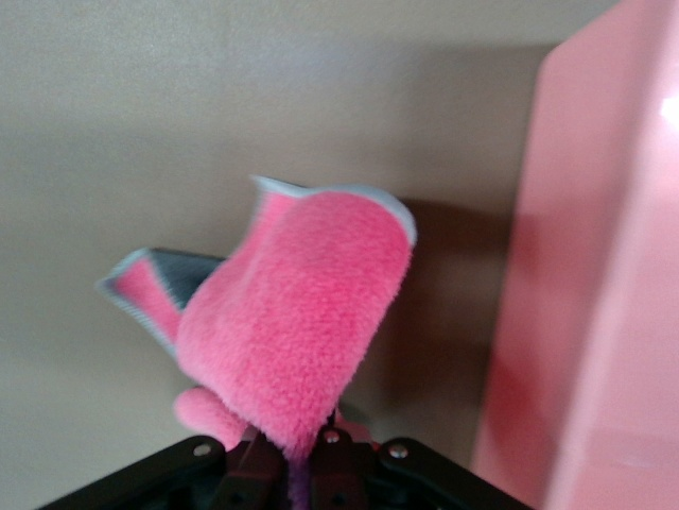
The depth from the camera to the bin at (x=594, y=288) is 4.6 in.
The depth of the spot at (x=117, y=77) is 7.5 in.
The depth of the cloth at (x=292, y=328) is 4.8 in.
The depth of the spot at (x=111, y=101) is 7.7 in.
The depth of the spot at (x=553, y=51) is 6.6 in.
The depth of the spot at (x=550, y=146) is 6.3 in.
